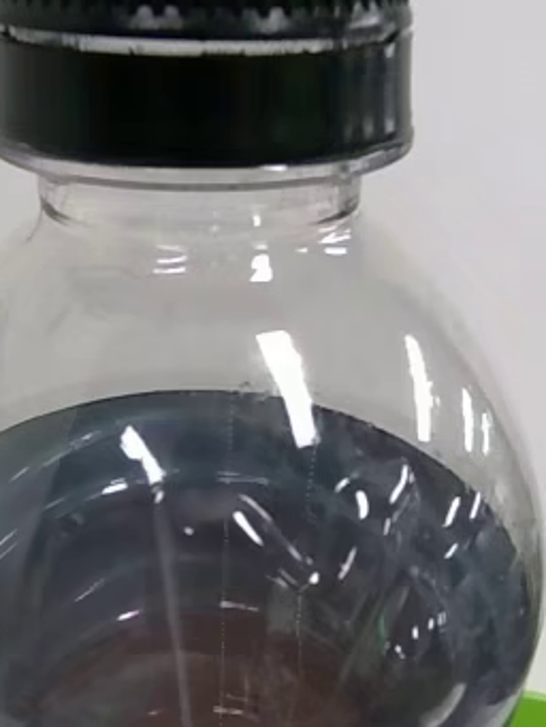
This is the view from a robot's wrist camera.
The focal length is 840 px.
### Can you tell how far the point at (542, 244) is from the camera, in cm? Number only.
37.3

### Check whether the distance from the camera to the point at (525, 301) is below 30 centimetres.
no

### How far back from the lens is the point at (485, 154), in cm? Number only.
33.2

### So how far away from us is the point at (540, 209) in this picture, in cm? Number only.
36.6

### Which one's nearer, the point at (436, 224) or the point at (542, 425)?
point at (436, 224)

